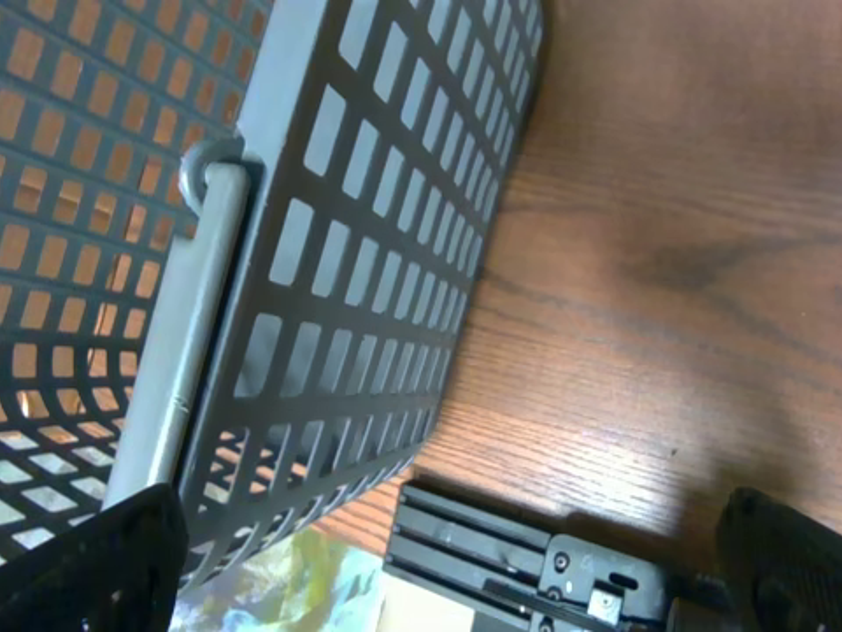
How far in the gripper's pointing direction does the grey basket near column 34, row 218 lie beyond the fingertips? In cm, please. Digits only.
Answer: 20.9
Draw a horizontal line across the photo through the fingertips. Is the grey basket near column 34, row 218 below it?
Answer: no
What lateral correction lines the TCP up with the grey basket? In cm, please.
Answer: left 20.9
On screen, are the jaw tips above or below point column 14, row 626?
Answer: above
